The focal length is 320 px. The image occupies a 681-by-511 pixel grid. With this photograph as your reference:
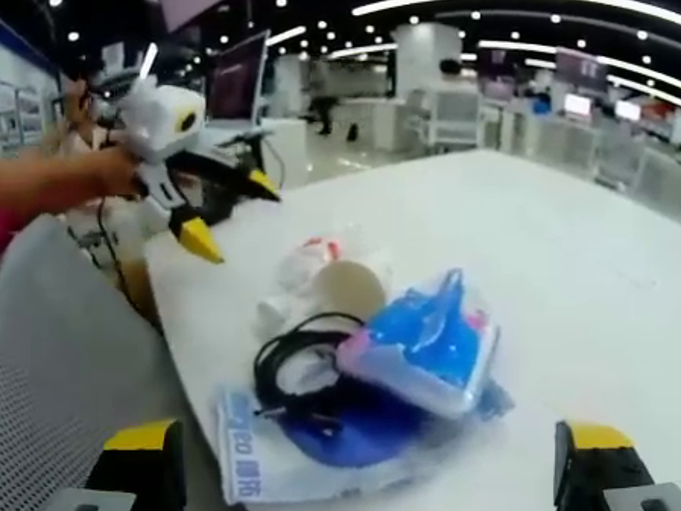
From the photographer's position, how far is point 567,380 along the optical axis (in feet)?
0.74

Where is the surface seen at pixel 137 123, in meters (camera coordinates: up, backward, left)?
(0.129, -0.244, 0.193)

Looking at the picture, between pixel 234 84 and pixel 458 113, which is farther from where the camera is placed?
pixel 458 113

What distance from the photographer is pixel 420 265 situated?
0.41 metres

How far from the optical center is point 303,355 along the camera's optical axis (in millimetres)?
286

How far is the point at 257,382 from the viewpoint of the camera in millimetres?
246

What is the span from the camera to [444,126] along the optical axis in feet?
8.43

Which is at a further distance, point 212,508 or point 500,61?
point 500,61

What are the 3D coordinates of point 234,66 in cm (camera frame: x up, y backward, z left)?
(51.6, -73.4, 29.1)

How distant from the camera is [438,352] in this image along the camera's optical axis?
20.5 centimetres

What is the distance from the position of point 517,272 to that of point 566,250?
143 mm

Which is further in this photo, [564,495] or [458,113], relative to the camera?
[458,113]

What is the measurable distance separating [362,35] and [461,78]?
2.99m

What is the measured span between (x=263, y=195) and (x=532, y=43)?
6.07m

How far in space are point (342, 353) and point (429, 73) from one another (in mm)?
5626

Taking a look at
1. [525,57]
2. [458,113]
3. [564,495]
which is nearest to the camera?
[564,495]

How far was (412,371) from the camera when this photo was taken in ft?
0.63

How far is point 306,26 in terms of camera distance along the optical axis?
436.4cm

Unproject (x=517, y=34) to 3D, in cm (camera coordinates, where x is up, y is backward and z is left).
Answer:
(393.5, -396.9, -289.5)

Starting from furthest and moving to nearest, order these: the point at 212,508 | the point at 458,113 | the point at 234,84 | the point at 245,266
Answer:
the point at 458,113 → the point at 234,84 → the point at 245,266 → the point at 212,508

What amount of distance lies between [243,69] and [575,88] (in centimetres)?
318.2

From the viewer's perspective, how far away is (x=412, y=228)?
510 millimetres

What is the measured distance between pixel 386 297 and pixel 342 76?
17.520ft
